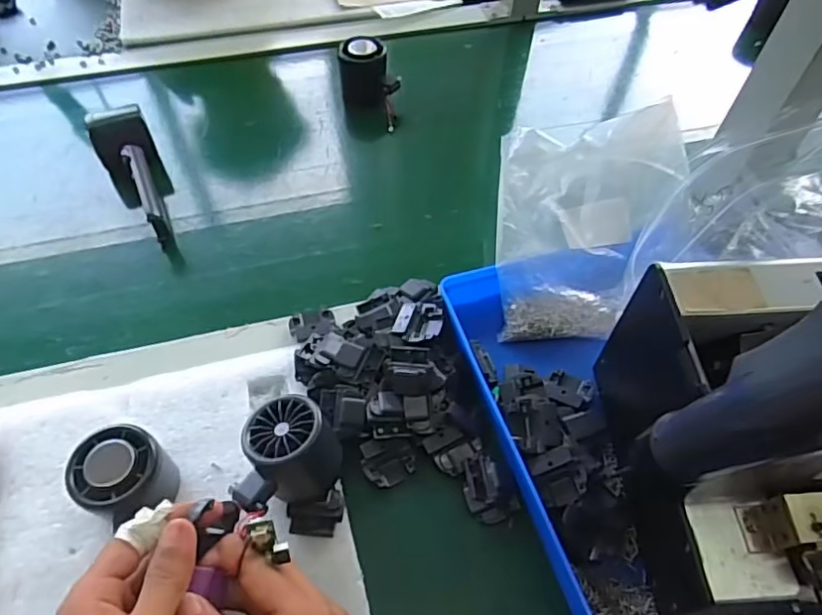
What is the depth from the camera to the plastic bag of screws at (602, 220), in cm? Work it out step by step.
Opposite edges: (599, 122), (597, 338)
True size across the view ≈ 18.6 cm
Size in pixels = √((599 - 597)² + (338 - 122)²) = 216 px
Focal length ≈ 590 px
Distance = focal length × true size / size in pixels = 590 × 18.6 / 216 = 50.8 cm
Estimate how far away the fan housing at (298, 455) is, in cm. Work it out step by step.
Opposite edges: (261, 405), (326, 495)
True size across the view ≈ 7.6 cm
Size in pixels = √((326 - 261)² + (495 - 405)²) = 111 px
Distance = focal length × true size / size in pixels = 590 × 7.6 / 111 = 40.4 cm
